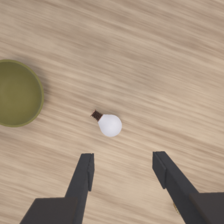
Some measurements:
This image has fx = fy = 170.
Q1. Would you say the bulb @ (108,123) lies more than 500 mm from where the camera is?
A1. no

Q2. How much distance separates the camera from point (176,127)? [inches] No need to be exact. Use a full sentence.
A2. Point (176,127) sits 10 in from the camera.

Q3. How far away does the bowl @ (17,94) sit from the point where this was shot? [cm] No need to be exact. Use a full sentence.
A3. The distance from the camera to the bowl @ (17,94) is 25 cm.

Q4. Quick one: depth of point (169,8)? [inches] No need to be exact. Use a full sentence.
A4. In camera coordinates, point (169,8) has a depth of 9 in.

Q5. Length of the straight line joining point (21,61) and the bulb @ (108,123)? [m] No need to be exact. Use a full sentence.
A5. Going straight from point (21,61) to the bulb @ (108,123) covers 0.15 m.

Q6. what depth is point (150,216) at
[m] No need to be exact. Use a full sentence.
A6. From where the picture was taken, point (150,216) is about 0.28 m away.

